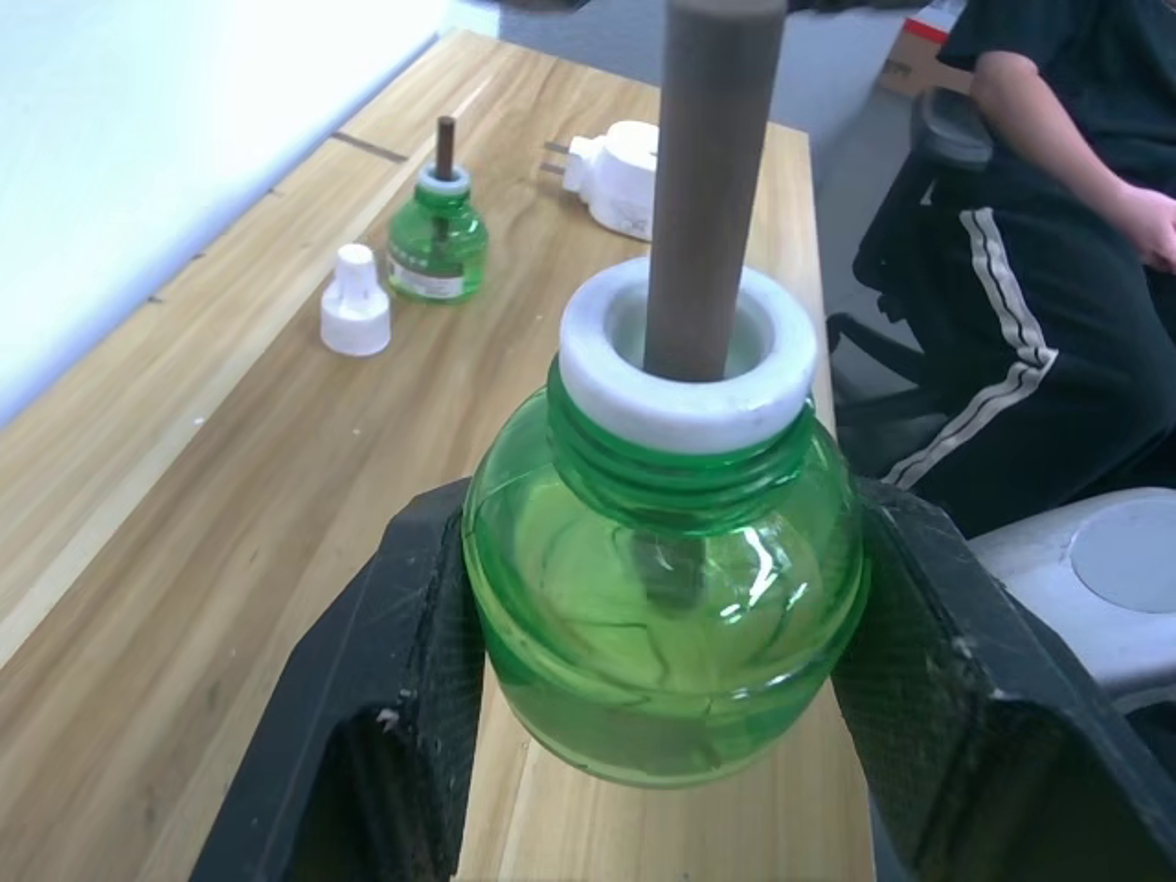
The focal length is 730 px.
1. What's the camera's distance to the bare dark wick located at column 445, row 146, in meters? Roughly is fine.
approximately 0.27 meters
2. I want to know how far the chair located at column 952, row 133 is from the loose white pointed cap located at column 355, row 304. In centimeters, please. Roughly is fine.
approximately 81 centimeters
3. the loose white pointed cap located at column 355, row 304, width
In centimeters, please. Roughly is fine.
approximately 2 centimeters
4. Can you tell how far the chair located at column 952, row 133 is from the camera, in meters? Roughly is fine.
approximately 0.82 meters
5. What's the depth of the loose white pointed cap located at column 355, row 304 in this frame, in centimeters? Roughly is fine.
approximately 26 centimeters
